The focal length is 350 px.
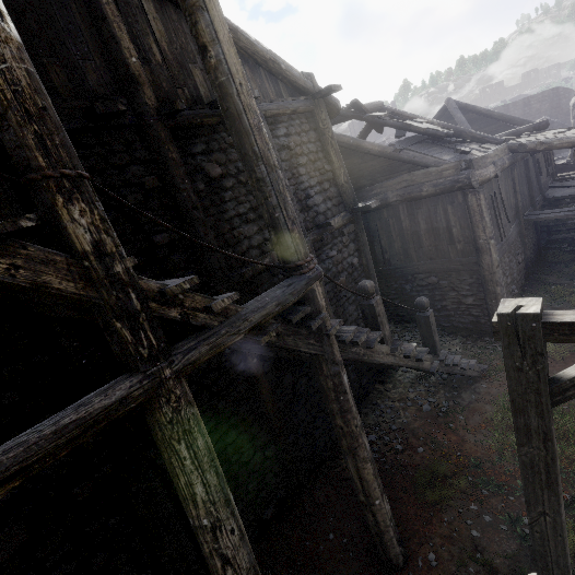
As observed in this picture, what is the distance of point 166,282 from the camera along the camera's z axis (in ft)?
11.3

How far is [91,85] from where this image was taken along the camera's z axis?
4876 millimetres

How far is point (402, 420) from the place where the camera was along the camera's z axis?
8.70 meters

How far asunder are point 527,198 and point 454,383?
10.2 meters

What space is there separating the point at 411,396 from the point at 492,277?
435 cm

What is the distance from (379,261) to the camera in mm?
12834

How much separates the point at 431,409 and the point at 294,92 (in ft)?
27.5

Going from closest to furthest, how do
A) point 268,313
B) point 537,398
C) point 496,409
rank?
point 537,398 < point 268,313 < point 496,409

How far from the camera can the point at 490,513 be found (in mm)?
6288

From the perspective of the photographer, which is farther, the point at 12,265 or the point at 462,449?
the point at 462,449

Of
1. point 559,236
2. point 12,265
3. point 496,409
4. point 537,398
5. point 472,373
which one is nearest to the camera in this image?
point 12,265

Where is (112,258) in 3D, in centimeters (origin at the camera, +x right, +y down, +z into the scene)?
(-140, -23, 273)

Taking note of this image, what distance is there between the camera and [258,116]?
410cm

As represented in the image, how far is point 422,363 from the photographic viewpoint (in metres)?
6.92

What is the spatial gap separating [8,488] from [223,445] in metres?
4.24

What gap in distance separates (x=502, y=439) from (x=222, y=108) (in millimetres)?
8151

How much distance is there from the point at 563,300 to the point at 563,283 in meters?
1.47

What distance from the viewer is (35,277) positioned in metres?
2.40

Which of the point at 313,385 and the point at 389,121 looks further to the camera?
the point at 389,121

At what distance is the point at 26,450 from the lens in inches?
87.8

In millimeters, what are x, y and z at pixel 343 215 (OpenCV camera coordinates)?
(1435, -1851, 9166)

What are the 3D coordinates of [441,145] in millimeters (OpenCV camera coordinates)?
(5201, -4820, 12269)

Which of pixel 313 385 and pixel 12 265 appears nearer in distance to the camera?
pixel 12 265
